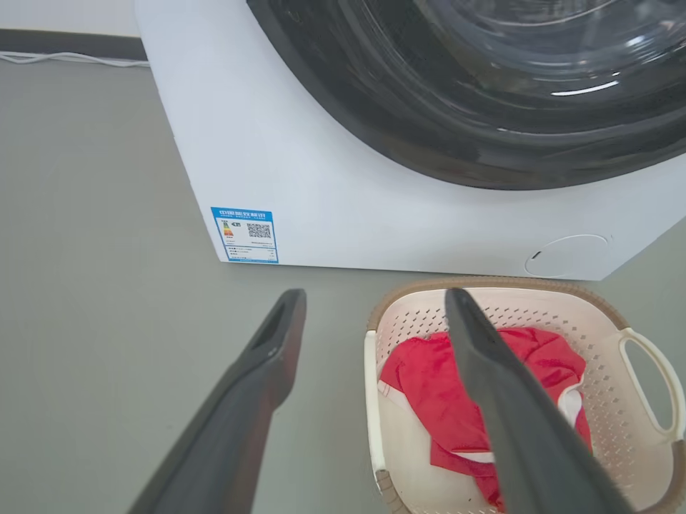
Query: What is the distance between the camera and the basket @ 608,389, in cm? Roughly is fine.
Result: about 36cm
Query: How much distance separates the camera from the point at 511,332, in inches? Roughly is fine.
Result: about 17in
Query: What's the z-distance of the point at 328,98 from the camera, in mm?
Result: about 305mm
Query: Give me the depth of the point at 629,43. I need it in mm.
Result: about 285mm
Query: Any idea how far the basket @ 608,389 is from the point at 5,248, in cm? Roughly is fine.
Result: about 84cm
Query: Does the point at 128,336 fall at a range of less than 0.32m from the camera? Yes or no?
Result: no
